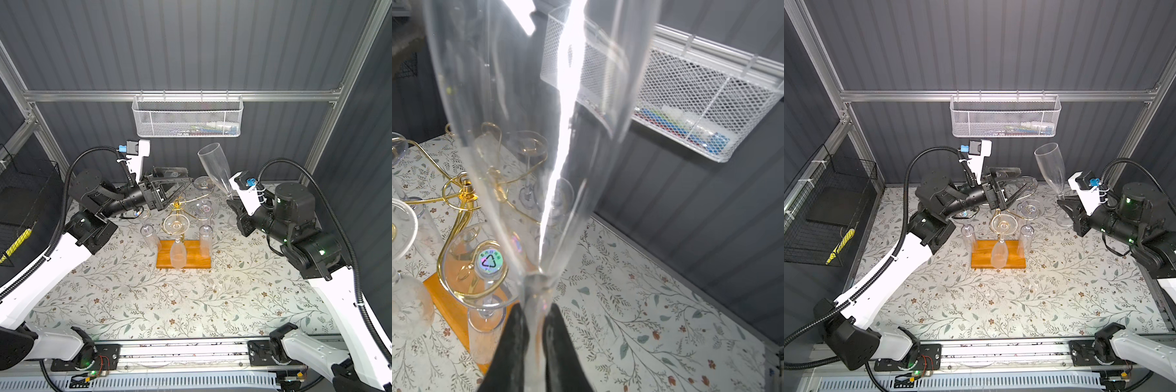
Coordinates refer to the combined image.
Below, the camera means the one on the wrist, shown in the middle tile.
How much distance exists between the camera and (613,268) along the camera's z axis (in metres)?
0.620

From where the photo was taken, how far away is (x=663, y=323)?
571 millimetres

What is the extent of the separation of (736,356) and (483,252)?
0.645 metres

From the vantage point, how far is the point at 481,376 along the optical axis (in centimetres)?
36.6

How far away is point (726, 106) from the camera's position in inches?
14.55

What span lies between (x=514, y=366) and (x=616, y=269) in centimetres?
58.6

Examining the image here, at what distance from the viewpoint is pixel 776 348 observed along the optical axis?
659 millimetres

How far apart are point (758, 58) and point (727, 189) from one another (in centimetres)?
23.1

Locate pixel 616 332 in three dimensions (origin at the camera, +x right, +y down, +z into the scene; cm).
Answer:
(5.5, 27.9, 51.4)

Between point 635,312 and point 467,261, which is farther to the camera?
point 635,312

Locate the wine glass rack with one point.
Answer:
(466,194)

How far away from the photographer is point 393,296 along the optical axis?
0.198 metres

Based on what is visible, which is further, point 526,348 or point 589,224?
point 589,224

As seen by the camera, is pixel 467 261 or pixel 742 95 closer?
pixel 467 261

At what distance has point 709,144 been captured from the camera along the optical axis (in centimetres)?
40.6

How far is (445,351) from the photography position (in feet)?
1.196

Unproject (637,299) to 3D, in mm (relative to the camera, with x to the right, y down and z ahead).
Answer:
(110, 238, 586)

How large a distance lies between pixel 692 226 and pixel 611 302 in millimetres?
268
